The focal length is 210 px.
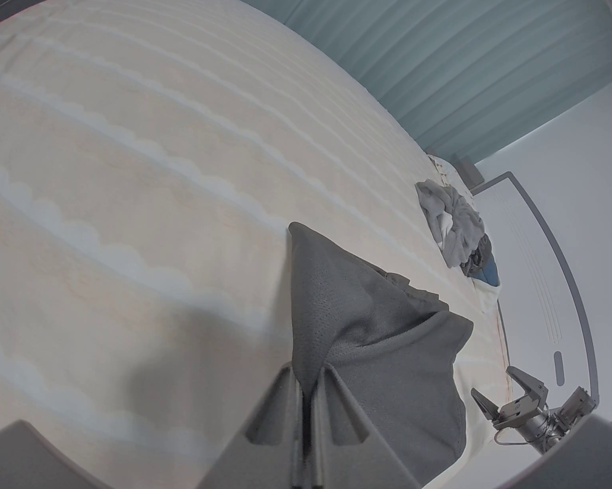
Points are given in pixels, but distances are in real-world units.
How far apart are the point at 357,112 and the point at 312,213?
45.3cm

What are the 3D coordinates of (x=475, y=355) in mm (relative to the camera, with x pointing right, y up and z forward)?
(409, -257, 364)

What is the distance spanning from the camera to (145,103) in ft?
0.420

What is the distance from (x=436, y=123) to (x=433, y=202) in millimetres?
1279

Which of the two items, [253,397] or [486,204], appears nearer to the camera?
[253,397]

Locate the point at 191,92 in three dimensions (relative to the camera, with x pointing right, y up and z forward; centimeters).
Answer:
(-11.3, 15.5, 16.4)

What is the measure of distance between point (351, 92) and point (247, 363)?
2.581ft

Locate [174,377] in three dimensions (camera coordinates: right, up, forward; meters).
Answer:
(-0.064, -0.064, 0.078)

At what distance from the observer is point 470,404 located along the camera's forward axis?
26.8 centimetres

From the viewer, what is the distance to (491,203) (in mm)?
1075

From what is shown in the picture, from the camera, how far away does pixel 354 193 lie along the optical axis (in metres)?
0.262

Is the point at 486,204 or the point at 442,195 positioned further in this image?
the point at 486,204

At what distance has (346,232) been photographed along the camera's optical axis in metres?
0.214

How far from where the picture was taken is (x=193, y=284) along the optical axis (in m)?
0.105

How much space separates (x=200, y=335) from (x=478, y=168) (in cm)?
200.0

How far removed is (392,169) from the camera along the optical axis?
43.3 centimetres

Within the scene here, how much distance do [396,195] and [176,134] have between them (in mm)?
356

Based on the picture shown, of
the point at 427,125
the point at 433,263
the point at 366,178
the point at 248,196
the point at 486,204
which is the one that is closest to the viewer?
the point at 248,196

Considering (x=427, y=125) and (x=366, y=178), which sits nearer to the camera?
(x=366, y=178)

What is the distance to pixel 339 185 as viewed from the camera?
24.6 cm

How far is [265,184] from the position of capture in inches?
6.78

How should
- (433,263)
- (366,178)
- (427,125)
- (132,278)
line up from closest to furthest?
(132,278) → (366,178) → (433,263) → (427,125)
